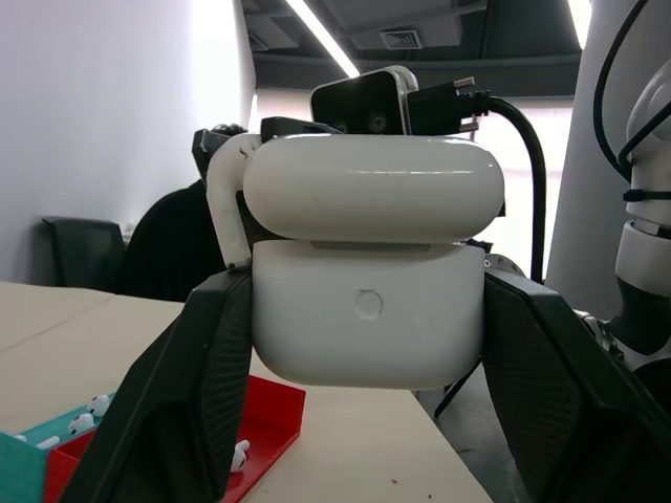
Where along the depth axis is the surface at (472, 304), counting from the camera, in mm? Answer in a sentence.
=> The depth is 85 millimeters.
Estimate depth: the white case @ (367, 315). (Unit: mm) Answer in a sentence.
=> That's 84 millimeters.
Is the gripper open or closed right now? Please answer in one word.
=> Closed
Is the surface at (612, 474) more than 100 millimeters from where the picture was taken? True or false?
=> false
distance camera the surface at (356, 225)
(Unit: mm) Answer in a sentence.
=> The depth is 78 millimeters.
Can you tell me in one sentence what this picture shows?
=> A robot gripper holds a glossy white case with its lid open above a pale table, with red and teal trays to the left, a person in dark clothing behind, and part of a white robot arm on the right.
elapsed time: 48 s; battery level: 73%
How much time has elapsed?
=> 48 seconds
